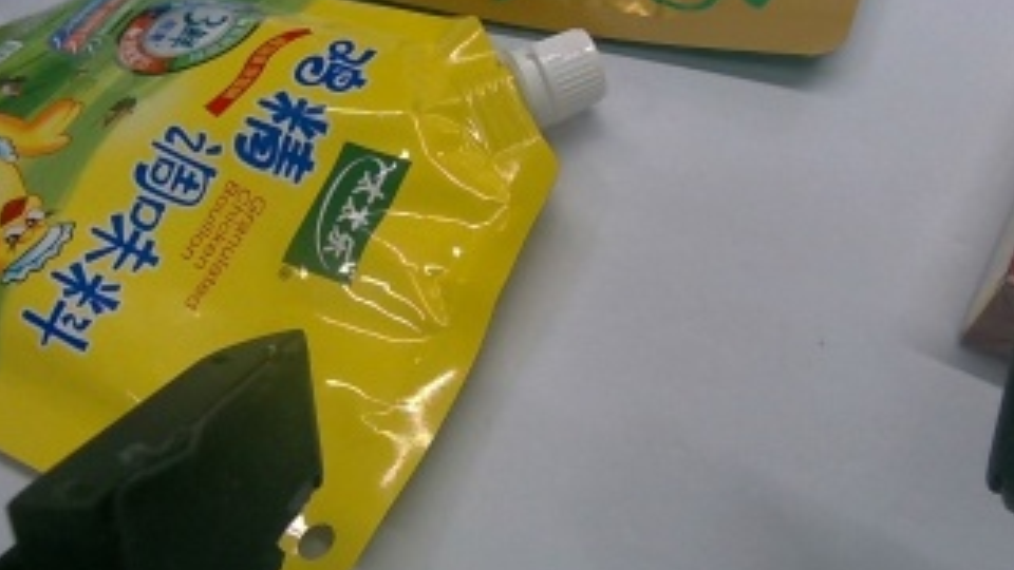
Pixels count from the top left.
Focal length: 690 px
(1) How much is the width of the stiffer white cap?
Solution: 0.021 meters
